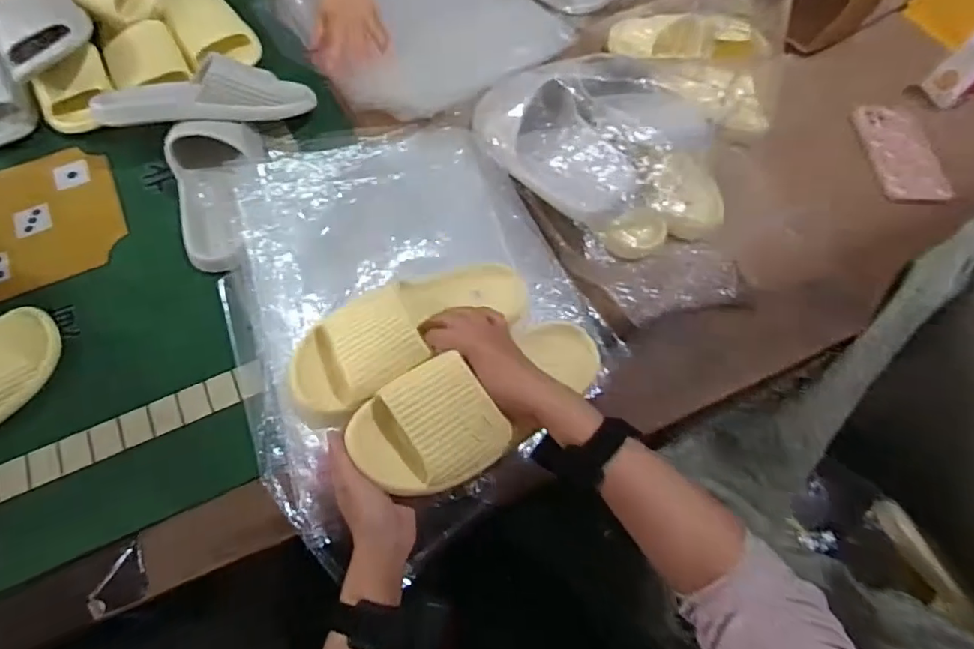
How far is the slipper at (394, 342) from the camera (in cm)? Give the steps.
Edge pixels: (292, 403), (514, 270)
Real size across the line of sight ≈ 26.1 cm
Size in the image = sqrt((514 - 292)^2 + (403 - 270)^2) = 259 px
Focal length ≈ 540 px
Distance from the camera = focal length * real size / size in the image = 540 * 26.1 / 259 = 54.4 cm
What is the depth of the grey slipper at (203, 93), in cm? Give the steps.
Edge pixels: (90, 102), (316, 95)
Real size across the line of sight ≈ 29.0 cm
Size in the image = sqrt((316 - 90)^2 + (102 - 95)^2) = 226 px
Distance from the camera = focal length * real size / size in the image = 540 * 29.0 / 226 = 69.3 cm
